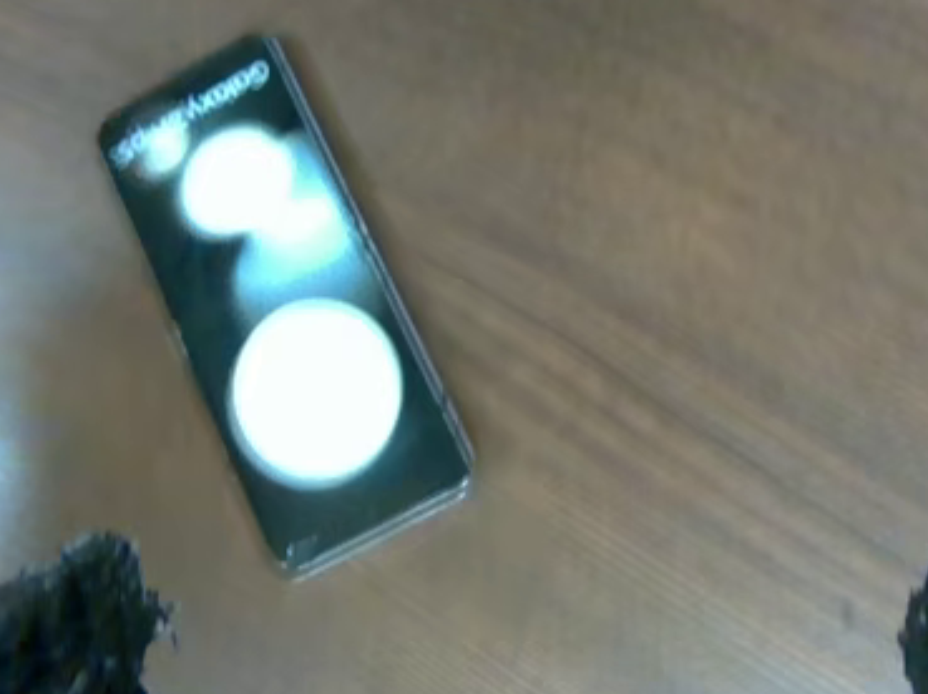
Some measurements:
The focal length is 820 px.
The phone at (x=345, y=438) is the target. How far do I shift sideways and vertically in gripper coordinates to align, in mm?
60 millimetres to the left and 77 millimetres down
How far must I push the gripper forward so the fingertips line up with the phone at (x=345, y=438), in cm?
13.9 centimetres
